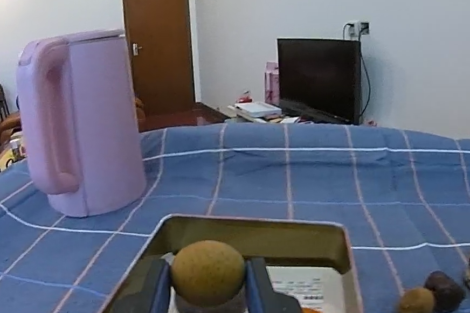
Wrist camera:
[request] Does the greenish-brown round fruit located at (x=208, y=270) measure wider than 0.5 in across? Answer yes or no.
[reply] Yes.
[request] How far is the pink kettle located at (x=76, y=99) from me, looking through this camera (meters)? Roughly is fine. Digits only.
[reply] 0.32
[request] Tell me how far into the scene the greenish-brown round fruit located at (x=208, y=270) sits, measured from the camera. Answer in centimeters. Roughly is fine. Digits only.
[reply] 11
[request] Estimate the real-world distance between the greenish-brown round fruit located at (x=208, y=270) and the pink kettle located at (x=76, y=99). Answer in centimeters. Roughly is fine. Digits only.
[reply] 28
